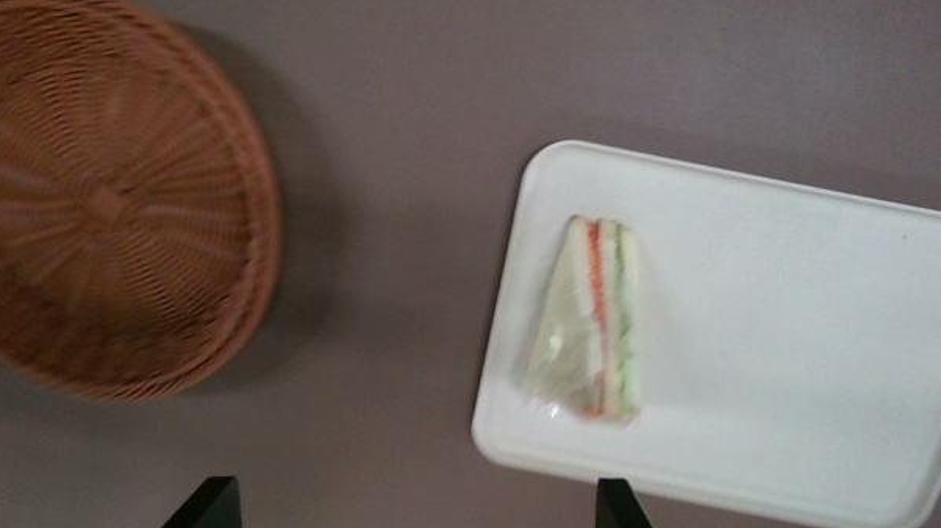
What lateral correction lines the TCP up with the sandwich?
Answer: right: 4.3 inches
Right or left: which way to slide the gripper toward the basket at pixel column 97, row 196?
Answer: left
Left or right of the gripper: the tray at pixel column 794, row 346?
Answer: right
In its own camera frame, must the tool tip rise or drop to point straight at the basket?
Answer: up
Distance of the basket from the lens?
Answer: 18.1 inches
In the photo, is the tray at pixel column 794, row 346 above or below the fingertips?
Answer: above
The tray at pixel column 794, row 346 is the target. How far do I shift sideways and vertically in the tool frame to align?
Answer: right: 10.5 inches, down: 1.6 inches
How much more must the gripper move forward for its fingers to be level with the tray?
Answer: 11.7 inches
